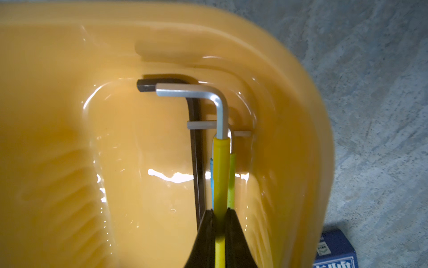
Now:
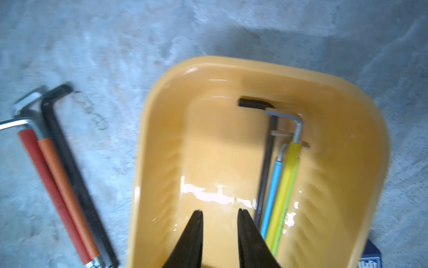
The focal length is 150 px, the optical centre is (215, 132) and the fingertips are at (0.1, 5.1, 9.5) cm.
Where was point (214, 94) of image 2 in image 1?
[108, 79]
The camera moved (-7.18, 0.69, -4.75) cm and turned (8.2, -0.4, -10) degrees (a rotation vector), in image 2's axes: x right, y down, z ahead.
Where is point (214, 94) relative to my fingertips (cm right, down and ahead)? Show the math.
Same point in image 1: (108, 79)
Lens distortion: small
With the camera's turn undone = (108, 79) rotated by (-8.2, 0.4, 10) degrees = (123, 86)
Disparity in x = 123 − 214 = -91 px
Pixels from centre = 123 − 215 = -92 px
Depth = (focal length × move right − pixels from centre × move ahead) / disparity = (150 × (-7.18) − (-92) × (-4.75)) / (-91) = (-1077 − 437) / (-91) = -1514 / (-91) = 16.6 cm
Right of the camera ≈ -0.1 cm
Down from the camera ≈ -4.0 cm
Offset = (right, down, depth) − fingertips = (-0.1, -4.0, 16.6) − (0.1, 5.1, 9.5) = (-0.2, -9.1, 7.1) cm
Between the fingers? no
